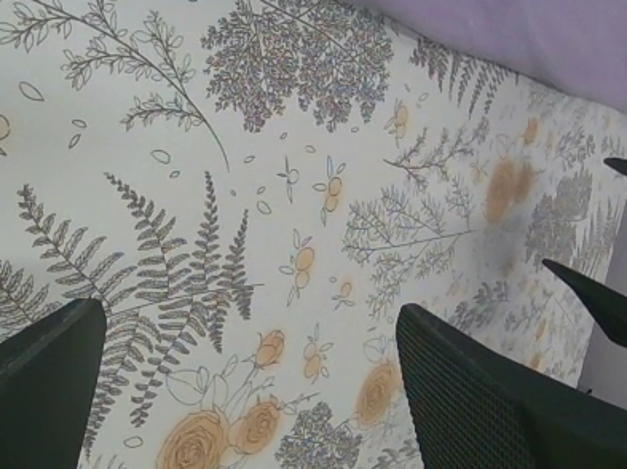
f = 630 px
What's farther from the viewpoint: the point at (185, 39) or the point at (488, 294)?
point at (488, 294)
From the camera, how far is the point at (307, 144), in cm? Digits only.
27.1
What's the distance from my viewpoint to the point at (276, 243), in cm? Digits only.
27.1
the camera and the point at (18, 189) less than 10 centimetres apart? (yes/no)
no
